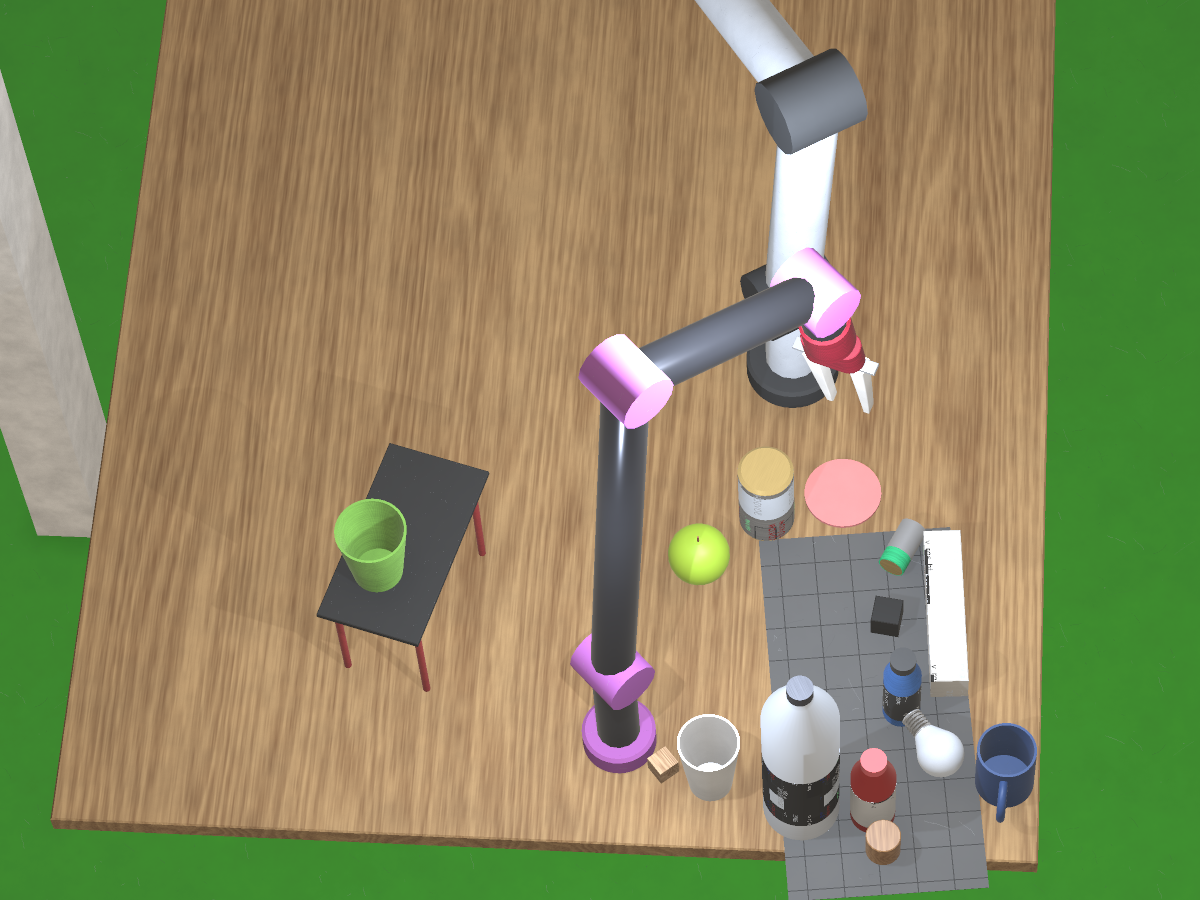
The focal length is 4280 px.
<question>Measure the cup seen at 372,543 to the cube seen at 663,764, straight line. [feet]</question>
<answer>~1.4 ft</answer>
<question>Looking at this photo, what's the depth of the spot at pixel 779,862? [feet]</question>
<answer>~19.1 ft</answer>
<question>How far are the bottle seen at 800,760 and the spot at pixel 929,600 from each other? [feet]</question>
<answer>~1.2 ft</answer>
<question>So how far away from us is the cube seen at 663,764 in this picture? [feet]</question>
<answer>~16.2 ft</answer>
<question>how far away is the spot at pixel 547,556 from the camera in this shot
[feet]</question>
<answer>~16.8 ft</answer>
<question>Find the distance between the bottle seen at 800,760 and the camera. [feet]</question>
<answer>~15.5 ft</answer>
